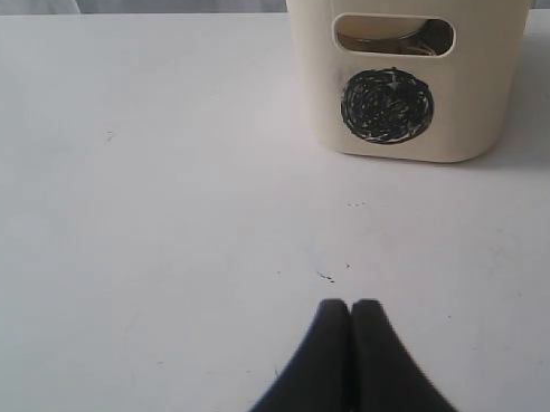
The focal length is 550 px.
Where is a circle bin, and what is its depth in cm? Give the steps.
Position in the image: (432, 108)
Opposite edges: (296, 55), (517, 55)
Apparent span = 517 - 296 = 221 px
Physical span ~ 15.1 cm
Depth = focal length * physical span / apparent span = 550 * 15.1 / 221 = 37.6 cm
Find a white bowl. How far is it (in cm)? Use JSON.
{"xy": [370, 28], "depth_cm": 37.7}
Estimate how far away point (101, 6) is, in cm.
77.3
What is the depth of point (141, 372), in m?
0.288
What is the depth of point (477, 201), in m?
0.386
